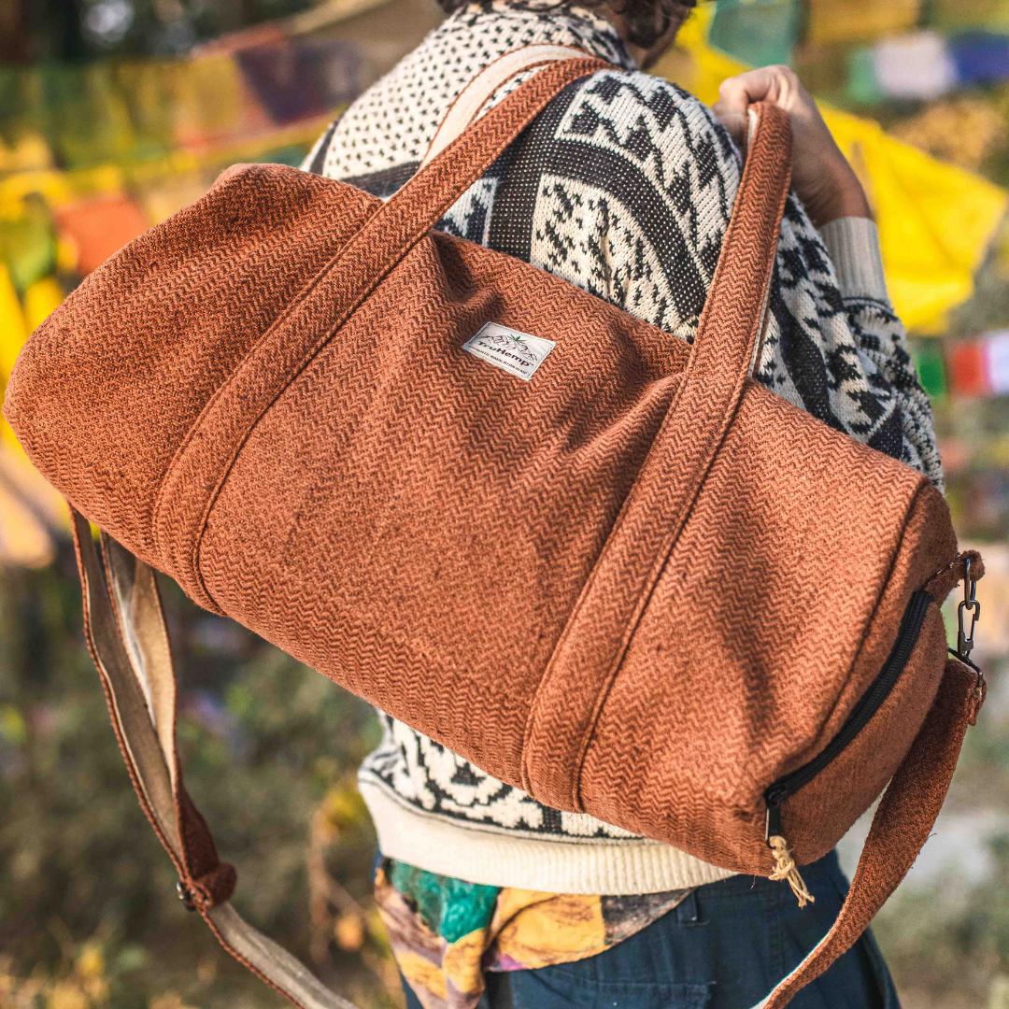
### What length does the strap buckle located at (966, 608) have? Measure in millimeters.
About 55 millimeters, I think.

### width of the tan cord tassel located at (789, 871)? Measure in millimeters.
Looks like 15 millimeters.

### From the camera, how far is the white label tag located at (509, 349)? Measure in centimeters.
About 78.7 centimeters.

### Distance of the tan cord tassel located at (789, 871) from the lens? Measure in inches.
29.0 inches.

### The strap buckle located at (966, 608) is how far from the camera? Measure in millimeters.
Looks like 764 millimeters.

